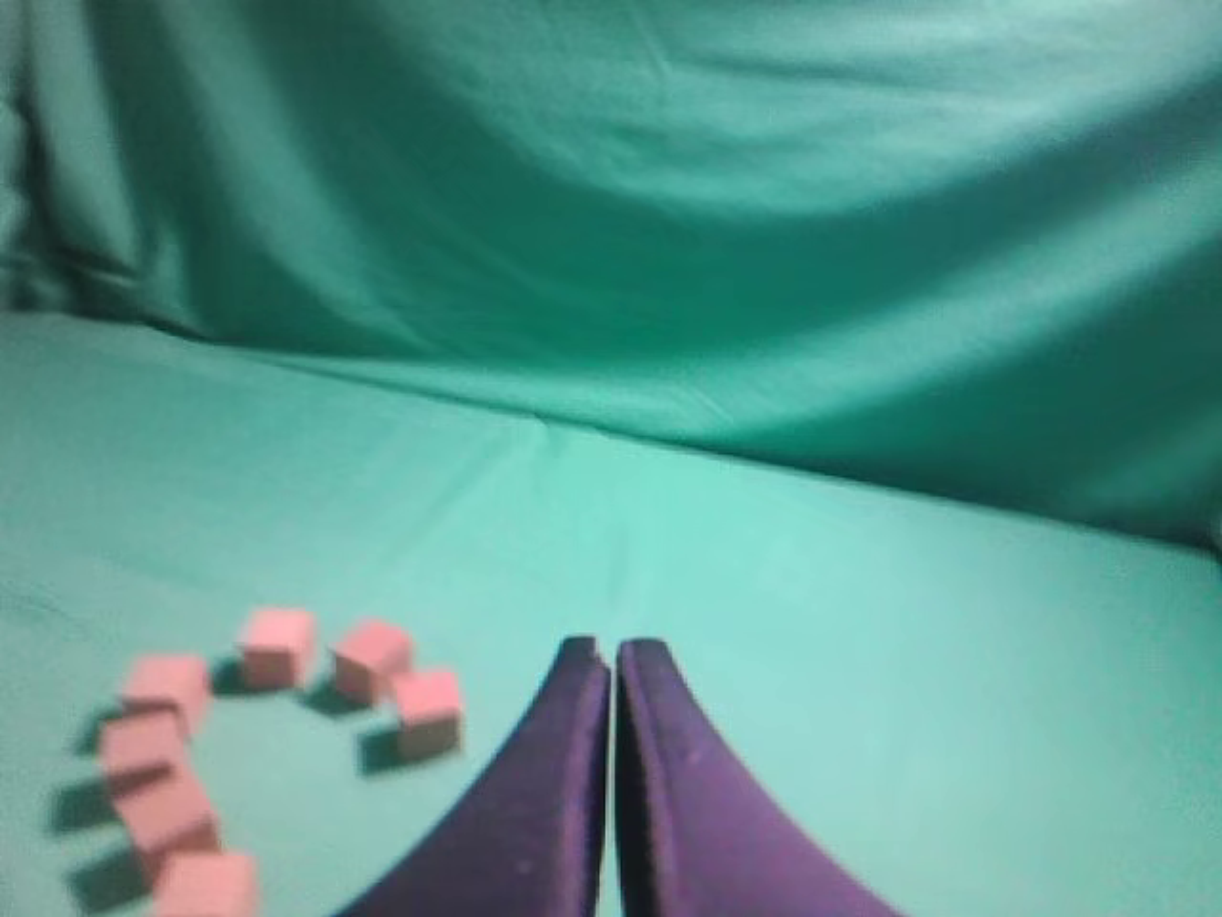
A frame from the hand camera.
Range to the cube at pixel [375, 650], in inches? 19
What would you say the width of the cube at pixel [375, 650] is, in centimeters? 3
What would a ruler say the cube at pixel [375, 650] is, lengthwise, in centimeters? 4
